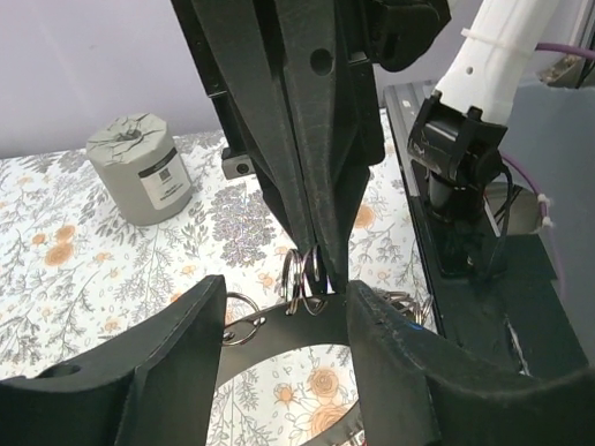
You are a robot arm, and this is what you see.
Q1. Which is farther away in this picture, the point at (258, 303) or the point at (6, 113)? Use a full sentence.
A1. Of the point at (258, 303) and the point at (6, 113), the camera is farther from the point at (6, 113).

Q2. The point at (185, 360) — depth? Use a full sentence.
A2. From where the picture was taken, the point at (185, 360) is about 0.094 m away.

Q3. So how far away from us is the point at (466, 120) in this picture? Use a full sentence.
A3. The point at (466, 120) is at a depth of 0.431 m.

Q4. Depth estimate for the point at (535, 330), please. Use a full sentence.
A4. In this image, the depth of the point at (535, 330) is roughly 0.433 m.

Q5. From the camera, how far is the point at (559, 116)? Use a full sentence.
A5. The point at (559, 116) sits 0.649 m from the camera.

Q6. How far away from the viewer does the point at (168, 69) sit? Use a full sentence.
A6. Along the camera's viewing axis, the point at (168, 69) is 0.717 m out.

